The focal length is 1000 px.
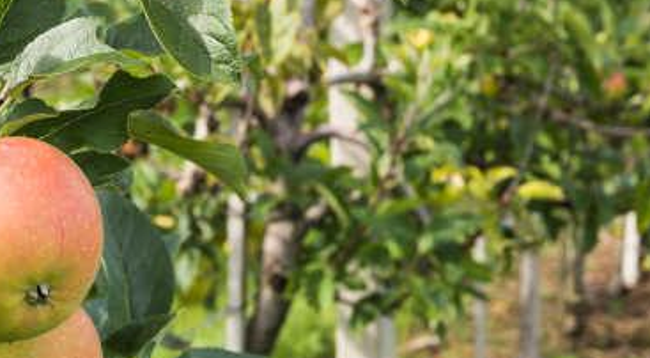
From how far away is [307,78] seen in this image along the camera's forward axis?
5.62ft

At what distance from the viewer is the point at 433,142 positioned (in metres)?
1.68

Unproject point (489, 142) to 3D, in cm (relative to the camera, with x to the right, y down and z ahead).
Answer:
(31, -7, 190)

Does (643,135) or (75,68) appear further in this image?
(643,135)

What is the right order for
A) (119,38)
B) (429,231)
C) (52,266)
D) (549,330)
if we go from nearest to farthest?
1. (52,266)
2. (119,38)
3. (429,231)
4. (549,330)

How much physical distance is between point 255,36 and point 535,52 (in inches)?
24.0

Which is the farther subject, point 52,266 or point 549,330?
point 549,330

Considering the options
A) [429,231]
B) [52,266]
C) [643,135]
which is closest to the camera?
[52,266]

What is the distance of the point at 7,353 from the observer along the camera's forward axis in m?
0.49

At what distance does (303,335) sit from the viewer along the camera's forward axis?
3.80 m

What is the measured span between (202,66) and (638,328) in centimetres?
421

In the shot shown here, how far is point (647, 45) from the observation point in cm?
220

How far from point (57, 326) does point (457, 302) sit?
123 cm

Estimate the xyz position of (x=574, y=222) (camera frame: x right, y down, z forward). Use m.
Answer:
(0.45, 0.08, 1.82)

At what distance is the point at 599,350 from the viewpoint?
4145 millimetres

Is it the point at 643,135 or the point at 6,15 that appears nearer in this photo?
the point at 6,15

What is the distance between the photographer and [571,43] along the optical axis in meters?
1.84

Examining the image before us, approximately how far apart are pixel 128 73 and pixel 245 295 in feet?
4.40

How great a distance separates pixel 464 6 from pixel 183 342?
1026 millimetres

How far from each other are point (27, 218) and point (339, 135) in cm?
130

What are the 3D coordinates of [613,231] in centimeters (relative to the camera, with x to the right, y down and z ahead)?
(65, 12, 227)

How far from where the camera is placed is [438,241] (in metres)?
1.59

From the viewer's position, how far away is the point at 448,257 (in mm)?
1651
